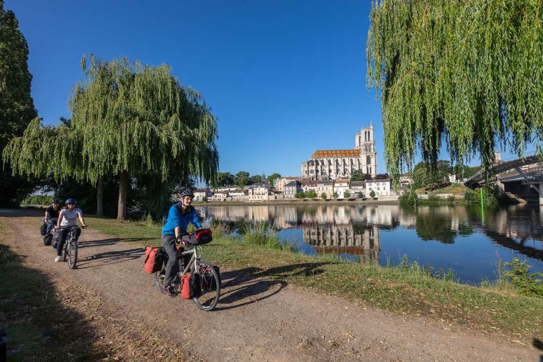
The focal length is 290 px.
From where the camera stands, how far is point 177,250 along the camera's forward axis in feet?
15.9

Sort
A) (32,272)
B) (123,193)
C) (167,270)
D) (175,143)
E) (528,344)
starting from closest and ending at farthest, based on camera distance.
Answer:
(528,344), (167,270), (32,272), (175,143), (123,193)

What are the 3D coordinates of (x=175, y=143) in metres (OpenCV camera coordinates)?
(-4.65, -1.82, 13.91)

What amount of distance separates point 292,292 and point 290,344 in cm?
179

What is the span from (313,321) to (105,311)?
10.5 ft

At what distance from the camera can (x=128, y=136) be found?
1349cm

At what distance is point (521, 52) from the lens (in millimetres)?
4105

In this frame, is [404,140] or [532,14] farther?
[404,140]

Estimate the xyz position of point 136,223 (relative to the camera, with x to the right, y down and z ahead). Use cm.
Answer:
(-803, 252, 1714)

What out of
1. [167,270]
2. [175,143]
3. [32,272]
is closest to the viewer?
[167,270]

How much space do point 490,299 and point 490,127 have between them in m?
3.03

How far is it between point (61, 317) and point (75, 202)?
14.0 feet

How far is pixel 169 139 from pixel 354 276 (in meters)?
11.5

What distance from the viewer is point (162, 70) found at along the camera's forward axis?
1633cm

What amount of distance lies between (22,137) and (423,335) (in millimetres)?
20501

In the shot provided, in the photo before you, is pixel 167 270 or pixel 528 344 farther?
pixel 167 270

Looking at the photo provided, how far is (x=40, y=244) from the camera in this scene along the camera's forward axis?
9.88 meters

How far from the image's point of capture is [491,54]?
14.5ft

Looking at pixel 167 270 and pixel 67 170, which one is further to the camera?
pixel 67 170

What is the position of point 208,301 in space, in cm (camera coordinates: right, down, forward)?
(-103, 198, 473)

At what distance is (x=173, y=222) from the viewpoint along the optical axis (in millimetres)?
4820

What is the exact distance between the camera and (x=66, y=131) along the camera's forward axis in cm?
1550

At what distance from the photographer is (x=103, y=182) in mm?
20438
